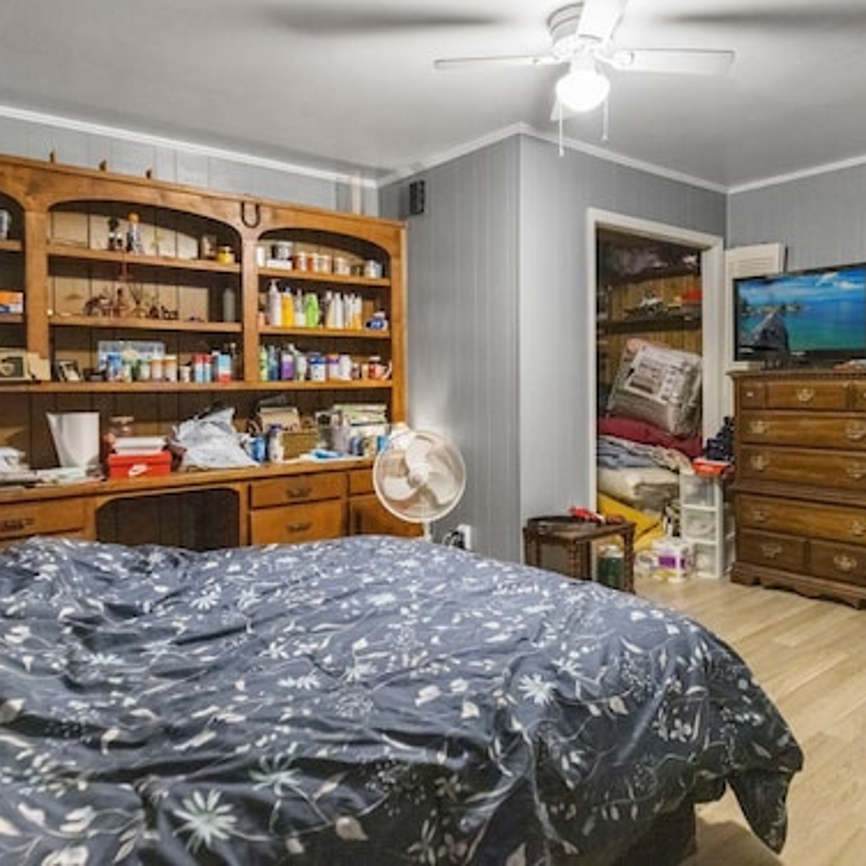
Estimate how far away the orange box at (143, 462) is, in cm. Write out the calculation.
Edges: (106, 466), (172, 462)
Real size ~ 29.6 cm
Size in pixels = sqrt((172 - 106)**2 + (466 - 462)**2) = 66 px
Focal length ~ 680 px
Depth = focal length * real size / size in pixels = 680 * 29.6 / 66 = 305.0 cm
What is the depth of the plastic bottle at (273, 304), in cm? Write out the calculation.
Edges: (273, 280), (273, 327)
Real size ~ 24.6 cm
Size in pixels = 327 - 280 = 47 px
Depth = focal length * real size / size in pixels = 680 * 24.6 / 47 = 355.9 cm
